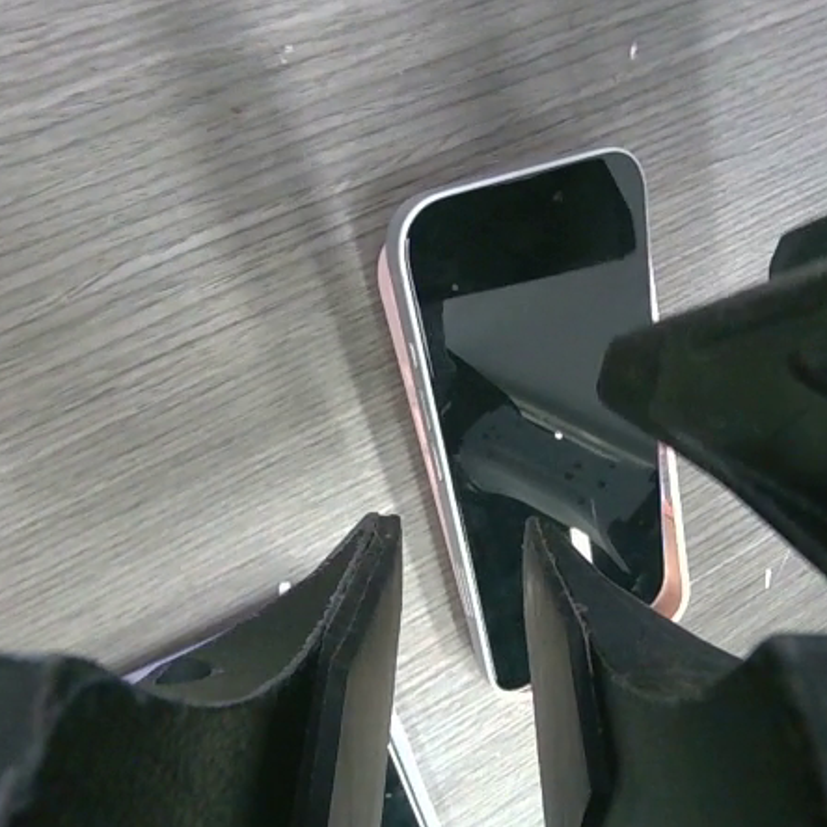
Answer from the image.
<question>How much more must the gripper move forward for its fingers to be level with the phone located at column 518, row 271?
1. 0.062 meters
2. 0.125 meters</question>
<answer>1. 0.062 meters</answer>
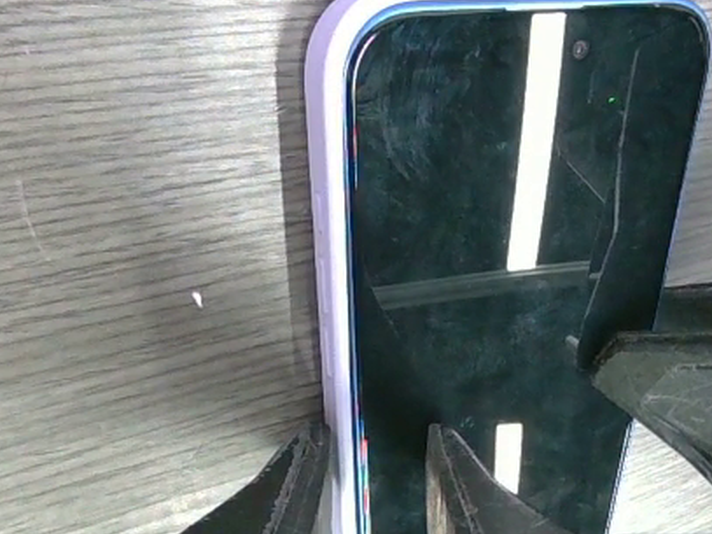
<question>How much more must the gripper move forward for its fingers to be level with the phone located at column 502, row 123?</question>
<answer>0.026 meters</answer>
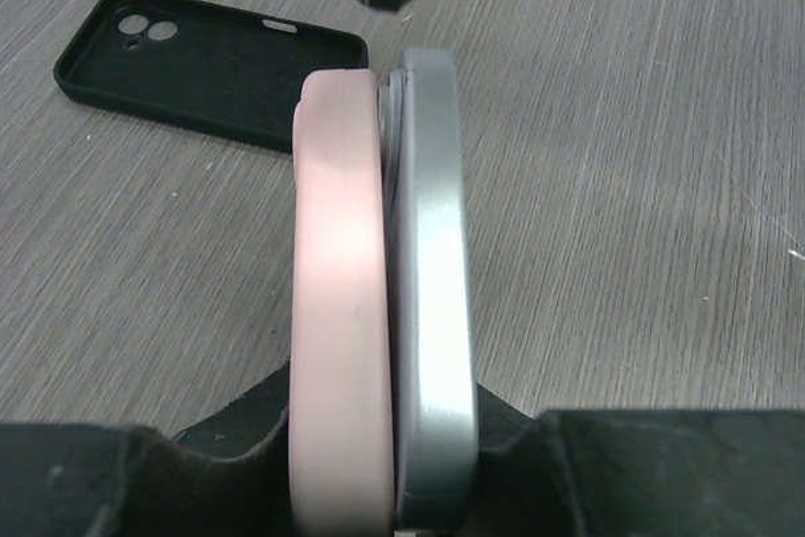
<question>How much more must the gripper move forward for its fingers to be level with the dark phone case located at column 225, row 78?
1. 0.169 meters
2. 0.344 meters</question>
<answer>1. 0.169 meters</answer>
